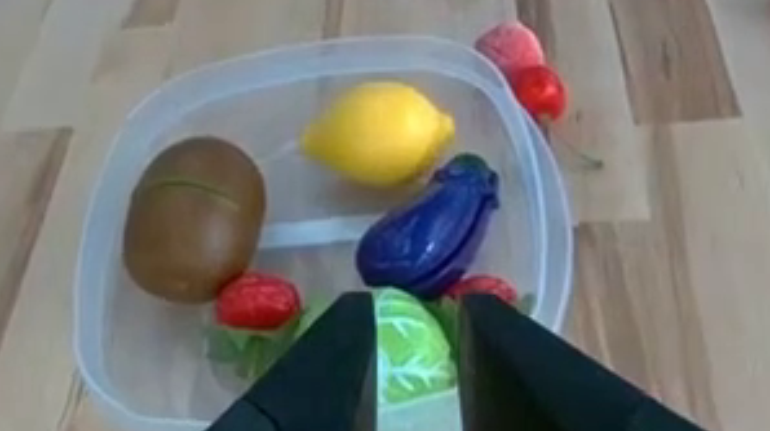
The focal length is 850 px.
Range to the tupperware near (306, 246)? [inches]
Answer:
13.6 in.
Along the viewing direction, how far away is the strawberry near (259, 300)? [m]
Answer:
0.299 m.
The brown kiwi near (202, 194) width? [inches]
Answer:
1.9 in.
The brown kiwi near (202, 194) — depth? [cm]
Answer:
31.1 cm.
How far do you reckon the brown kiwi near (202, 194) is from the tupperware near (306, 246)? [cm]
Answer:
5.4 cm.
